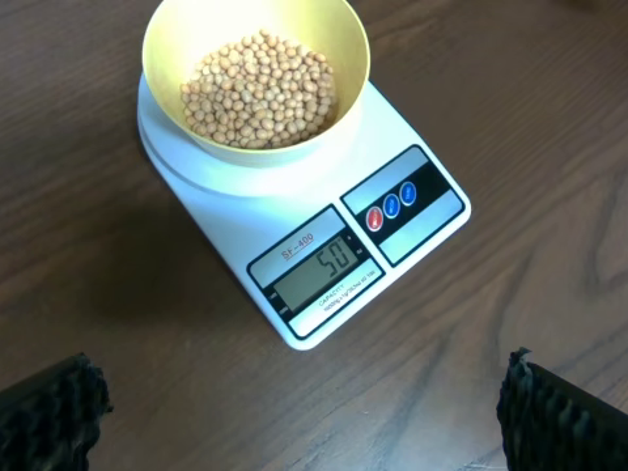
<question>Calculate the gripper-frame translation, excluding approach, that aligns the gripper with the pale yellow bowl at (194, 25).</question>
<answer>6.5cm to the left and 7.4cm up</answer>
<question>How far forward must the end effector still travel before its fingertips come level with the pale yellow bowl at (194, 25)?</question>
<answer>about 20.3cm</answer>
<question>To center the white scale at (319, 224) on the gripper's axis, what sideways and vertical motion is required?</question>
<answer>0.8cm to the right and 3.7cm down</answer>
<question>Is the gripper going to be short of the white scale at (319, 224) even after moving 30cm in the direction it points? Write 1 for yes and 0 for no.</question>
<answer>0</answer>
